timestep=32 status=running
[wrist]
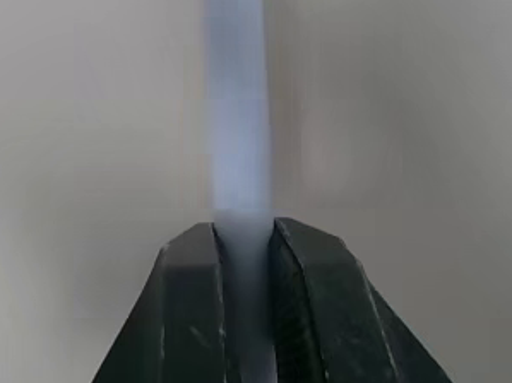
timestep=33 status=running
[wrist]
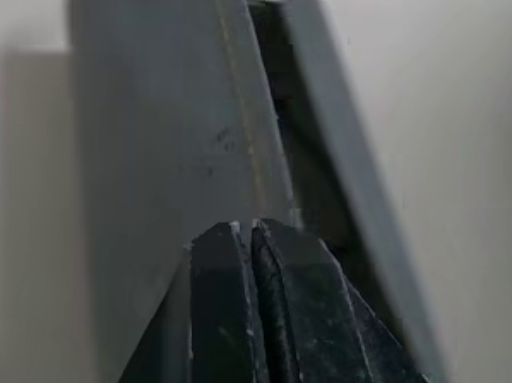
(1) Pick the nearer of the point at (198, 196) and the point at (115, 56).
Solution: point at (198, 196)
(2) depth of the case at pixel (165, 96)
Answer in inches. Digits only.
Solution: 5.3
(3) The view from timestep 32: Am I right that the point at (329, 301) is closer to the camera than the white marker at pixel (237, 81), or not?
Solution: Yes.
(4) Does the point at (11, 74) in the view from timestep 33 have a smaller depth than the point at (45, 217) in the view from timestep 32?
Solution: No.
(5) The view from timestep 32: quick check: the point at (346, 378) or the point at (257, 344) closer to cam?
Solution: point at (346, 378)
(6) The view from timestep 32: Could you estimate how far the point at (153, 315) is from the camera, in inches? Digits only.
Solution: 2.8
